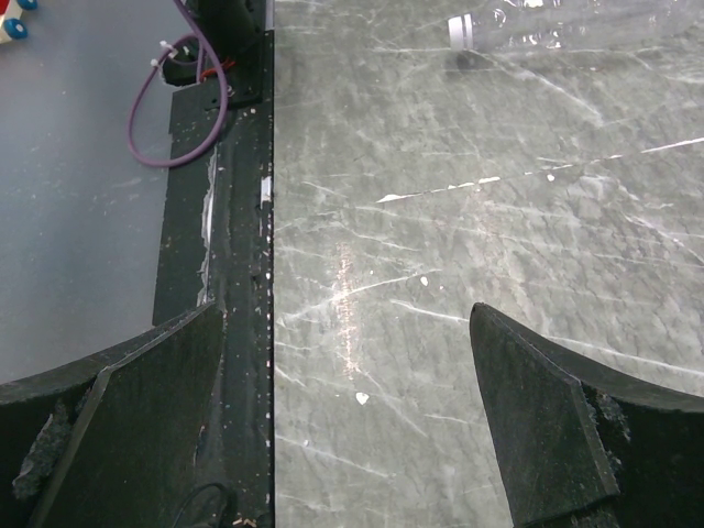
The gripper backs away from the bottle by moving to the left.
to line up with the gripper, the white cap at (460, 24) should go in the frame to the left.
